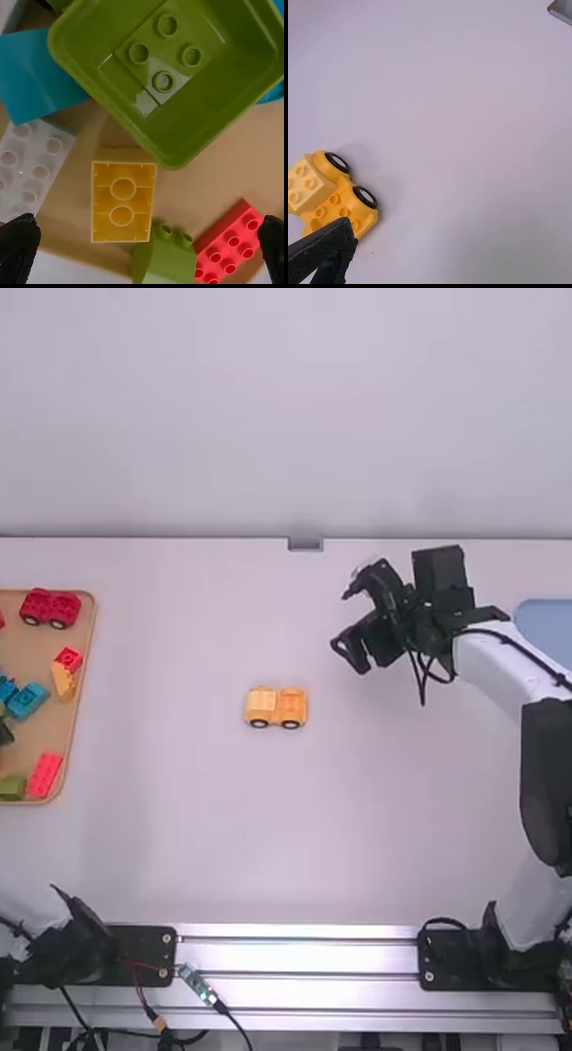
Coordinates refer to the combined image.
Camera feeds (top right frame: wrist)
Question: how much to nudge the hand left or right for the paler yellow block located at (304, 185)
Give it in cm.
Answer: left 13.6 cm

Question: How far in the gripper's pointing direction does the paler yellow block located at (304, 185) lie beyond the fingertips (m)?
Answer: 0.089 m

